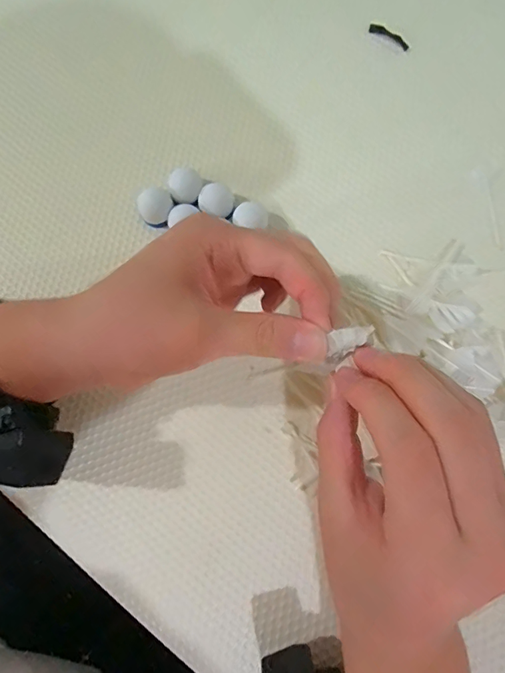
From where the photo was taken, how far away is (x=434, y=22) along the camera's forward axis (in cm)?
34.8

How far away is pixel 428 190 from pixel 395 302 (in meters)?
0.099

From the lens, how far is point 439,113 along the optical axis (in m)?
0.334

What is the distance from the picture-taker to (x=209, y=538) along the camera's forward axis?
271mm

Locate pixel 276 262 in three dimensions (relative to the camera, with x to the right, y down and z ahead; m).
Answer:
(0.012, -0.036, 0.204)

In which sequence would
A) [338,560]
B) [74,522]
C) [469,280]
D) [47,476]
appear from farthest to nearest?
[469,280], [74,522], [47,476], [338,560]

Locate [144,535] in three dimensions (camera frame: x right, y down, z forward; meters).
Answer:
(-0.071, 0.131, 0.273)

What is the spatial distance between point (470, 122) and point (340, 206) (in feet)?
0.425

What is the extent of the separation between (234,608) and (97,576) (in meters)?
0.091

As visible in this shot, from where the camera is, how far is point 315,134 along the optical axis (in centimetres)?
33.6

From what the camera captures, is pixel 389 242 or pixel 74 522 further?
pixel 389 242

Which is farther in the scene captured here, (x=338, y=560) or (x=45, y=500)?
(x=45, y=500)

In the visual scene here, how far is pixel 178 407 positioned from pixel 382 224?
0.674 ft

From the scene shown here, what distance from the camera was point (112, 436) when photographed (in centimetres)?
28.8

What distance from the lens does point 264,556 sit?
269mm

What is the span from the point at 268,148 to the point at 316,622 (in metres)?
0.339

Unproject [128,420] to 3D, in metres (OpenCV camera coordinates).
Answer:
(-0.086, 0.059, 0.290)

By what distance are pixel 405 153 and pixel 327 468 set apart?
0.855 feet

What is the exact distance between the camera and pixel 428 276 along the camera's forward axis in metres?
0.304

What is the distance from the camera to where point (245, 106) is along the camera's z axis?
13.35 inches

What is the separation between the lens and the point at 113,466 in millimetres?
282

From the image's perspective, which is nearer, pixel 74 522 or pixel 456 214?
pixel 74 522

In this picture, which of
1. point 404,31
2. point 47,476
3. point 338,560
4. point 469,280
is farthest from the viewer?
point 404,31
